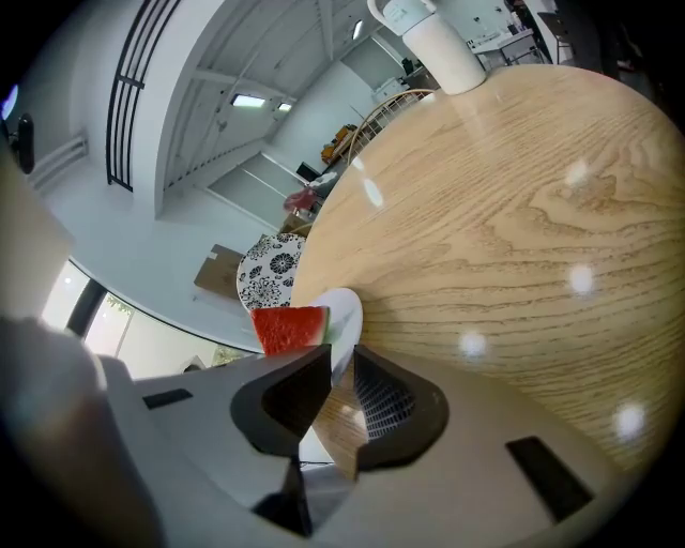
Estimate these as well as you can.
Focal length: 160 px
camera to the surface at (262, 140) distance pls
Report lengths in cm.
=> Depth: 415.0 centimetres.
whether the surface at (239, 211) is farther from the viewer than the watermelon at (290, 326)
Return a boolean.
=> True
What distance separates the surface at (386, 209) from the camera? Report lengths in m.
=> I'd say 0.181 metres.
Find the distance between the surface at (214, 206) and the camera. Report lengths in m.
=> I'd say 2.375 metres.
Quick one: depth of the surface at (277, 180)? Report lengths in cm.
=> Its depth is about 407.1 centimetres.
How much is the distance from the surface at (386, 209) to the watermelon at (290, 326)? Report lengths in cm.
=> The distance is about 16.4 centimetres.
